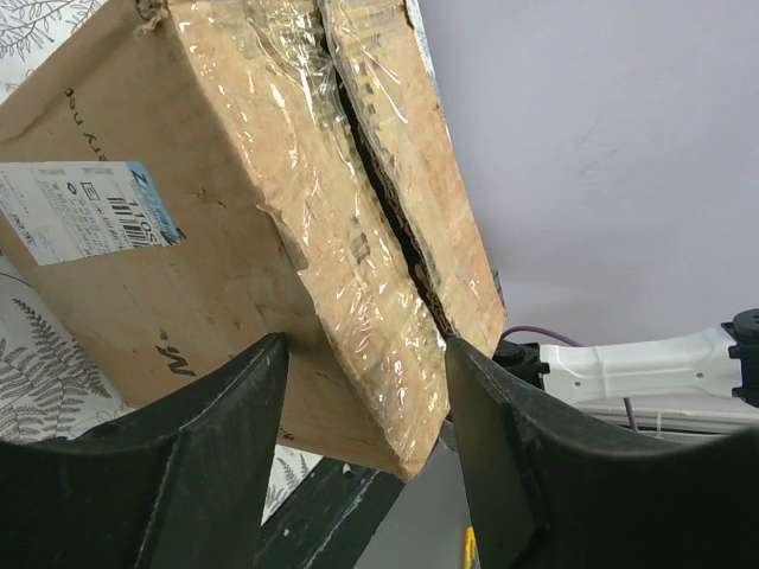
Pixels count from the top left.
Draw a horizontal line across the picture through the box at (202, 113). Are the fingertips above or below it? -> below
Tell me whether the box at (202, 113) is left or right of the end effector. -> left
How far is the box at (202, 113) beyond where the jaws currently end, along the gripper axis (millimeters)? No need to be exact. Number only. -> 17
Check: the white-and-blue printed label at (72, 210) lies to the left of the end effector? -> yes
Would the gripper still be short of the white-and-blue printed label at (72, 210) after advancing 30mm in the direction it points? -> yes
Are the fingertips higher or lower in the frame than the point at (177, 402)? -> higher
